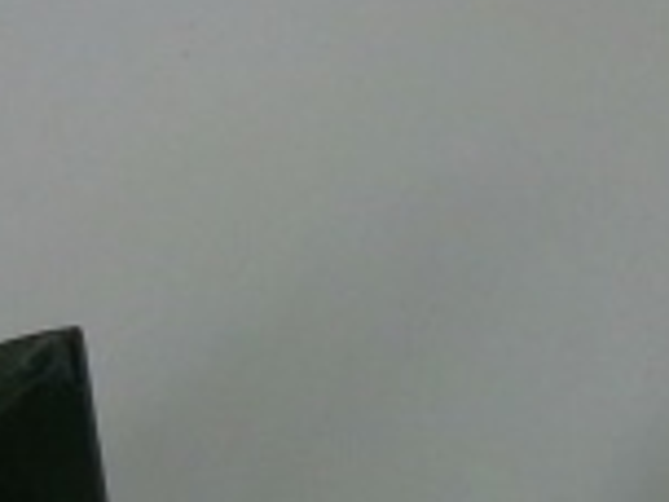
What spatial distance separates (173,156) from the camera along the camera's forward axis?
0.788 ft

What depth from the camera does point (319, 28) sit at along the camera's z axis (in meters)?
0.263

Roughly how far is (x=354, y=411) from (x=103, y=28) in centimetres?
14.5

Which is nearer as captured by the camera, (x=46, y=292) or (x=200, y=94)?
(x=46, y=292)

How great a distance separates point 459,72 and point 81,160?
96mm

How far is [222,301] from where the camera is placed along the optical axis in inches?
8.24

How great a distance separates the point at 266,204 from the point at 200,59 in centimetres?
5.8

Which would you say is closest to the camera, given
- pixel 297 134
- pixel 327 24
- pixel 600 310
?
pixel 600 310

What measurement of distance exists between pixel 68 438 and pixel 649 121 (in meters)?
0.173

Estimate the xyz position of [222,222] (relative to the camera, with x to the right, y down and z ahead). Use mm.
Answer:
(-24, -6, 224)

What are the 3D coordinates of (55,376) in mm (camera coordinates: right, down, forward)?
(-24, 11, 86)

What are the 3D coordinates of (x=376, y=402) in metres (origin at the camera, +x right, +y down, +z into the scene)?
(0.009, 0.030, 0.187)

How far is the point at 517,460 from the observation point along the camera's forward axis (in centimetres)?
17.3

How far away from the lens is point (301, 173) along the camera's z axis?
0.230 meters

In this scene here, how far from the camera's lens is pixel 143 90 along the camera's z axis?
0.846 ft

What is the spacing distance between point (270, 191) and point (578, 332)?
0.080 meters

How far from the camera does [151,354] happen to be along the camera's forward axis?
0.204m

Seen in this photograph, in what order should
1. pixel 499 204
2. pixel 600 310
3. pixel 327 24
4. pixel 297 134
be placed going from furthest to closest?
1. pixel 327 24
2. pixel 297 134
3. pixel 499 204
4. pixel 600 310

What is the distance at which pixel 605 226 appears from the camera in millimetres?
204

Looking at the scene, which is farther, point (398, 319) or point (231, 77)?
point (231, 77)

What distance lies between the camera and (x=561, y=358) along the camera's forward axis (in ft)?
0.608

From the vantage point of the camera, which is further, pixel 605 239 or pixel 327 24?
pixel 327 24

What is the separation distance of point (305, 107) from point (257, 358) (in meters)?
0.074
